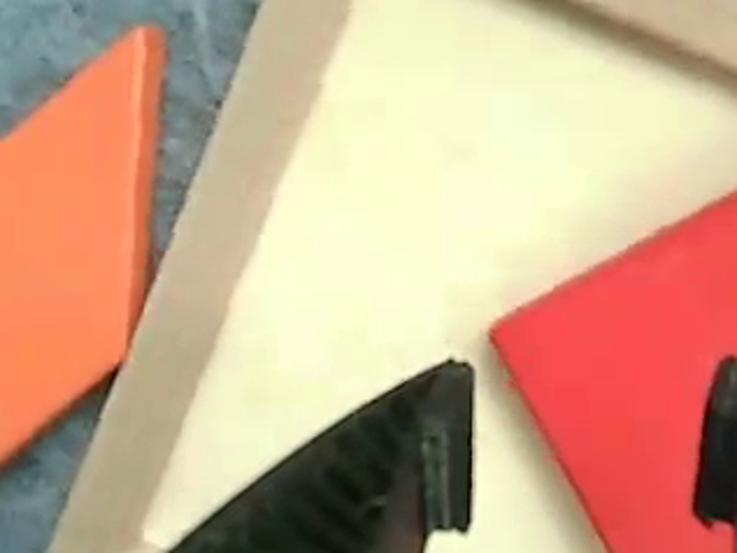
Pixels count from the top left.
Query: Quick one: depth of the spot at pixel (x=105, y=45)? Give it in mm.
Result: 168 millimetres
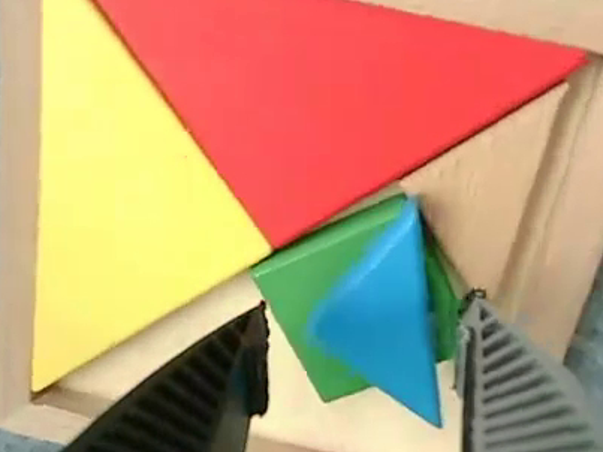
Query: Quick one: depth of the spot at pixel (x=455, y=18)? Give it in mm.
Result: 118 millimetres
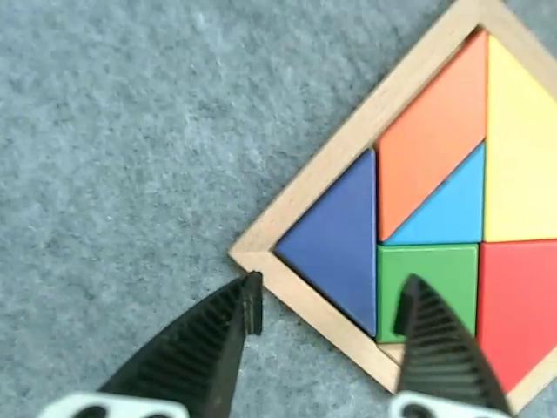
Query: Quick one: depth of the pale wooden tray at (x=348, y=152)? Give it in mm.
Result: 131 millimetres
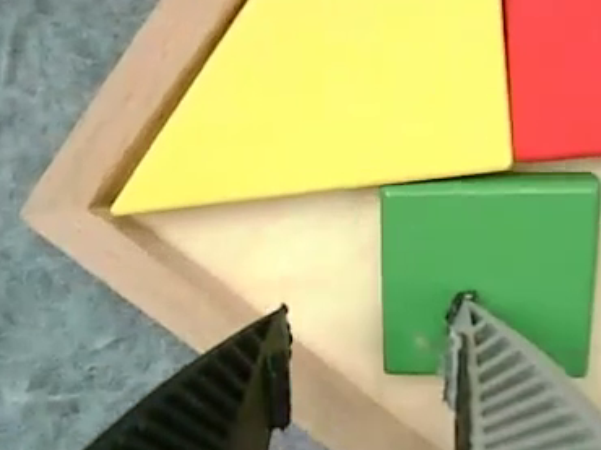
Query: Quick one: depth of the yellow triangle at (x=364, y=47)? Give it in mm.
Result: 115 millimetres
